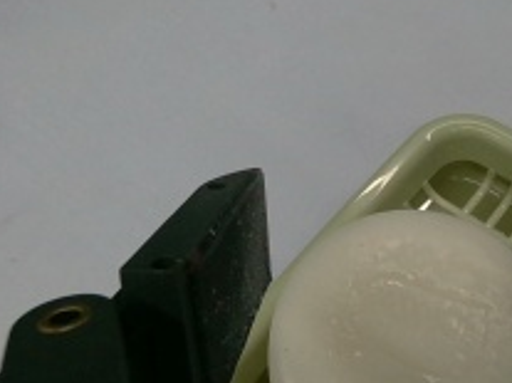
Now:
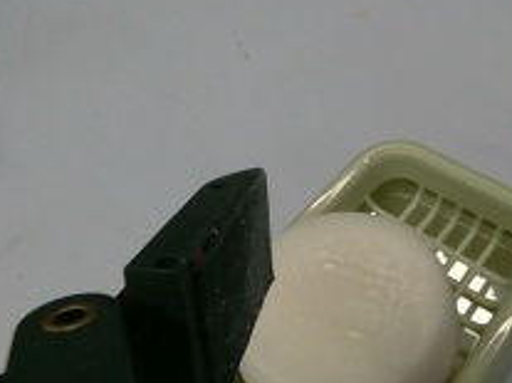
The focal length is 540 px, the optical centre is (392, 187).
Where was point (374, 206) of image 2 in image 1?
[433, 193]
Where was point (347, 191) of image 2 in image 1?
[403, 175]
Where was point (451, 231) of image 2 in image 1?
out of view
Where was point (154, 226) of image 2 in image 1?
[168, 206]
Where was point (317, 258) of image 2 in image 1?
[378, 271]
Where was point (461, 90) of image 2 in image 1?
out of view
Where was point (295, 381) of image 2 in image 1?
out of view
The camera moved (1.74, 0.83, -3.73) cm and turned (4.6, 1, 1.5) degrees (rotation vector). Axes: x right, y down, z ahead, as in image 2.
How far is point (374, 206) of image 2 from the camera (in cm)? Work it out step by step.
Same point in image 1: (433, 193)
Lens distortion: small
Without the rotation = (433, 193) rotated by (-4.6, -1, -1.5) degrees = (424, 235)
Disparity in x = 424 - 374 = 50 px
Pixels from centre = 424 - 392 = 32 px
Depth = (focal length * move right - pixels from centre * move ahead) / disparity = (540 * 1.74 - 32 * (-3.73)) / 50 = (939.6 - (-119.36)) / 50 = 1058.96 / 50 = 21.2 cm
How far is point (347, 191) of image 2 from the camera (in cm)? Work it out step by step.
Same point in image 1: (403, 175)
Lens distortion: small
Without the rotation = (403, 175) rotated by (-4.6, -1, -1.5) degrees = (394, 218)
Disparity in x = 394 - 347 = 47 px
Pixels from centre = 394 - 392 = 2 px
Depth = (focal length * move right - pixels from centre * move ahead) / disparity = (540 * 1.74 - 2 * (-3.73)) / 47 = (939.6 - (-7.46)) / 47 = 947.06 / 47 = 20.2 cm
